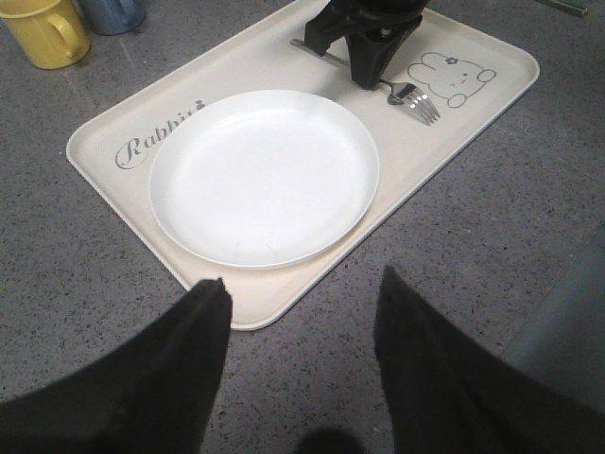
Tell me the width of the plate near 266,177 in the real world.
0.181 m
Estimate the distance that separates the plate near 266,177 and the tray near 474,75.
0.229 m
Work out which of the tray near 474,75 and the plate near 266,177 is closer to the camera.
the plate
